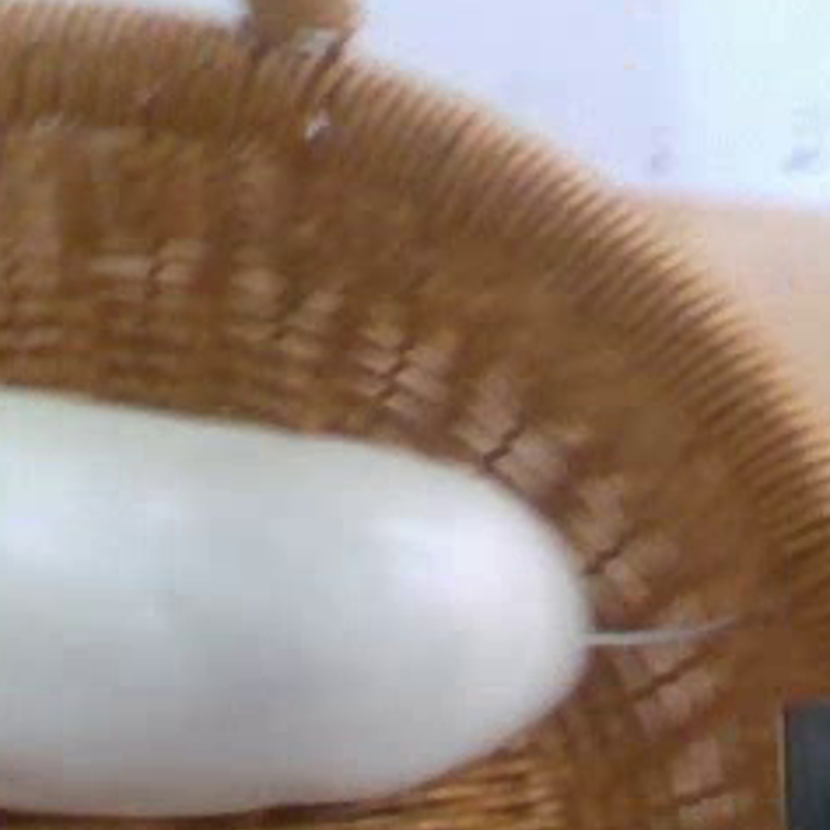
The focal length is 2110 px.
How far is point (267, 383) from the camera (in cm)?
36.4
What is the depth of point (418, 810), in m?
0.343
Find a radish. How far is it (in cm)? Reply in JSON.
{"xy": [12, 600], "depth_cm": 29.3}
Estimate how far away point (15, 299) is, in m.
0.360
